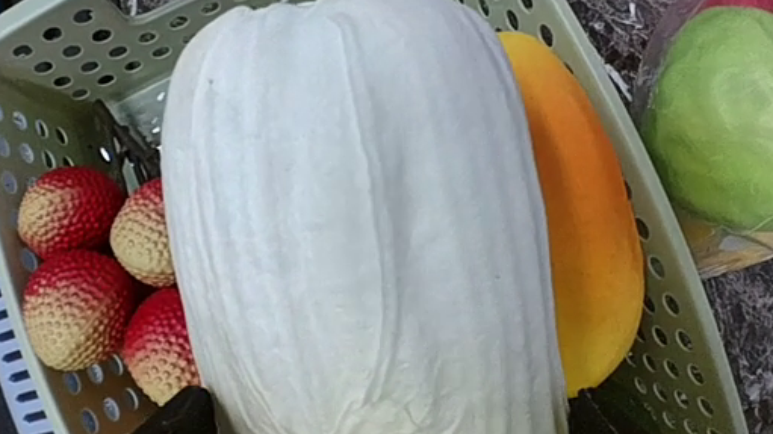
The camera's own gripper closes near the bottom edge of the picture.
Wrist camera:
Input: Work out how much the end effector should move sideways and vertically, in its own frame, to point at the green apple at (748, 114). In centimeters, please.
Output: Right: 10.3 centimeters, then up: 4.4 centimeters.
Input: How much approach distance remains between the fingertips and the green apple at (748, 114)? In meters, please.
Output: 0.057 meters.
